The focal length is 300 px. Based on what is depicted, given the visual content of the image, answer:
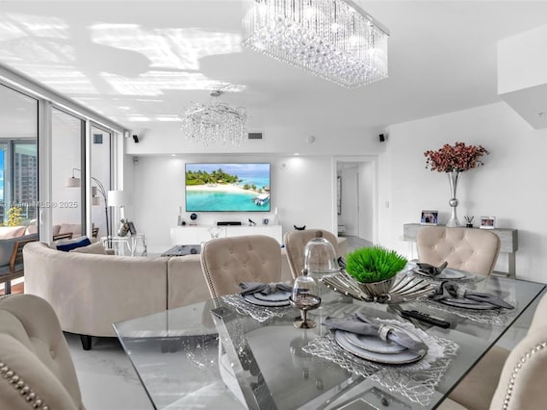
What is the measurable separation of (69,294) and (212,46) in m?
2.42

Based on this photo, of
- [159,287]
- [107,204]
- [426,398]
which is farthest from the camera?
[107,204]

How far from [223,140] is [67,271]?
111 inches

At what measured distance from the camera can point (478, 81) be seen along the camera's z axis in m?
3.57

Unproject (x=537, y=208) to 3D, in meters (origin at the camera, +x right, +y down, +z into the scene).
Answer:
(3.47, 0.04, 4.05)

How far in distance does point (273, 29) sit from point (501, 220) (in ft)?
14.2

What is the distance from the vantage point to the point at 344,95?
4025mm

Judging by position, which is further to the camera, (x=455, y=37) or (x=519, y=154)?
(x=519, y=154)

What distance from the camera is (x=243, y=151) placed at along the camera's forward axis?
5.78 metres

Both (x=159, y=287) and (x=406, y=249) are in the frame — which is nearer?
(x=159, y=287)

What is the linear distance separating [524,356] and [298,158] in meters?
5.94

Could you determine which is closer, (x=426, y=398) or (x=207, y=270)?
(x=426, y=398)

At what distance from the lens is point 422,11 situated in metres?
2.22

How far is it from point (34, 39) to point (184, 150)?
3.30 m

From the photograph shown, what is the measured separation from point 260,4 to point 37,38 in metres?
2.08

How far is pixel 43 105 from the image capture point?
3725 millimetres

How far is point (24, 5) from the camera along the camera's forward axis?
2.03 meters

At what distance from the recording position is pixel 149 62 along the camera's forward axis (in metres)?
2.90

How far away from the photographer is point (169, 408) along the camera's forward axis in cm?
78

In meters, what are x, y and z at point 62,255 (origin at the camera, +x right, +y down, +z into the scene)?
(-1.72, 0.41, 2.35)

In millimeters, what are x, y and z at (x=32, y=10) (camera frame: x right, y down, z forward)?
(-1747, -1412, 2079)

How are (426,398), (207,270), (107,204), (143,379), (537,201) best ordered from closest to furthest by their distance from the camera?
(426,398), (143,379), (207,270), (537,201), (107,204)

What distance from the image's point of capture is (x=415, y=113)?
4.84m
